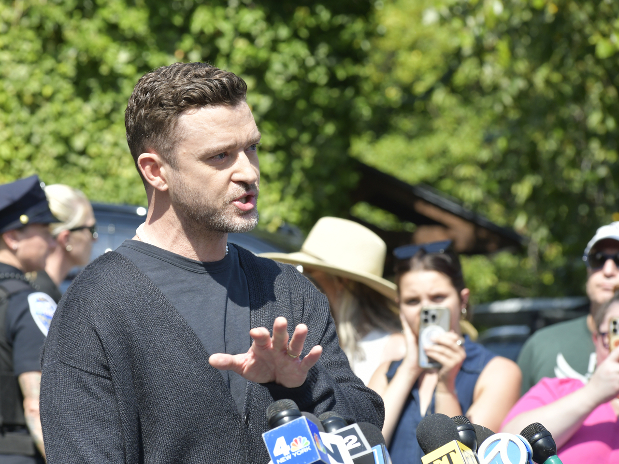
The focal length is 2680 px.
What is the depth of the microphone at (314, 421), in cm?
504.4
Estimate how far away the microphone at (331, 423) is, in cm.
533.2
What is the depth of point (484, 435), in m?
5.536
